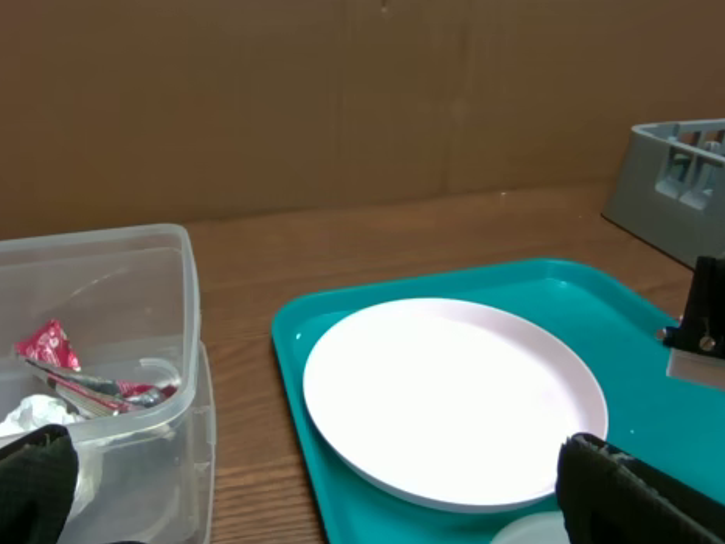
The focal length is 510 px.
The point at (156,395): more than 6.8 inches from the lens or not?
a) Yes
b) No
a

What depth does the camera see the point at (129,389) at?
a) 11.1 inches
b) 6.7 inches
a

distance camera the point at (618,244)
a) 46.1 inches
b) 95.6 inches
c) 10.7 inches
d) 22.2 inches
d

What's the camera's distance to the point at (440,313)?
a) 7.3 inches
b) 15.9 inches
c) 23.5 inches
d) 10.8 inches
b

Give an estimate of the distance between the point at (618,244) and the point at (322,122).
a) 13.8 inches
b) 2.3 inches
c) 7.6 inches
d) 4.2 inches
a

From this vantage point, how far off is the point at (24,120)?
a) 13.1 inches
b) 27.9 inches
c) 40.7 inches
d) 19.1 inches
d

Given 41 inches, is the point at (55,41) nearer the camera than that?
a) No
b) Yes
b

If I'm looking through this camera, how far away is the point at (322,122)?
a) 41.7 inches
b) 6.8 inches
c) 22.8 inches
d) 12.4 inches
c

